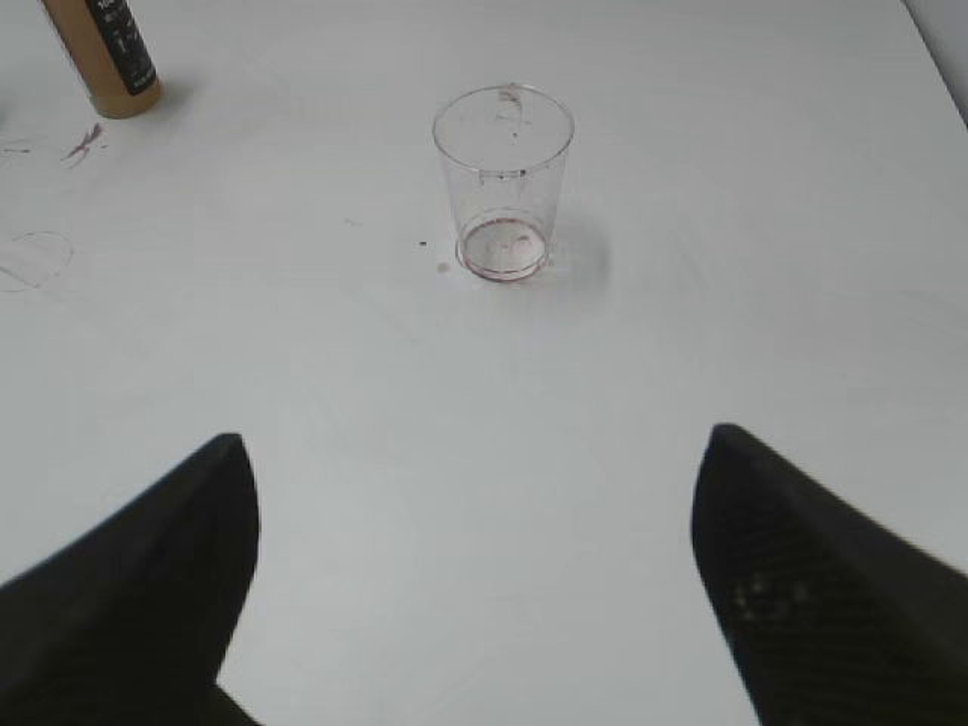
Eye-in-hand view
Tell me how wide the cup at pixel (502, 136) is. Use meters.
0.060 m wide.
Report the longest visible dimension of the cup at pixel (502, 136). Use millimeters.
My estimate is 103 mm.
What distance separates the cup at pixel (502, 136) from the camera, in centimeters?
Approximately 42.1 cm.
